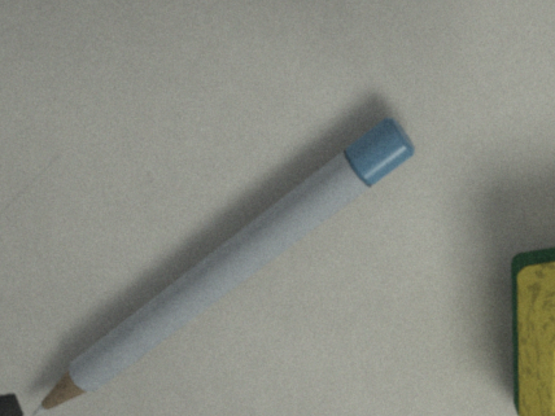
How far are you from the pen? Measure from the fingertips.
[A] 27 mm
[B] 112 mm
[C] 55 mm
-> C
Give me the depth of the point at <454, 380>.
[A] 203 mm
[B] 2069 mm
[C] 441 mm
[D] 955 mm
-> A
Quick one: lateral offset from the jaws to the point at <396, 364>?
[A] right 25 mm
[B] left 25 mm
-> A
What distance along the pointing axis separates the jaws from the point at <396, 364>?
[A] 65 mm
[B] 37 mm
-> A
gripper has to go left to reach the point at <454, 380>?
[A] Yes
[B] No
-> B
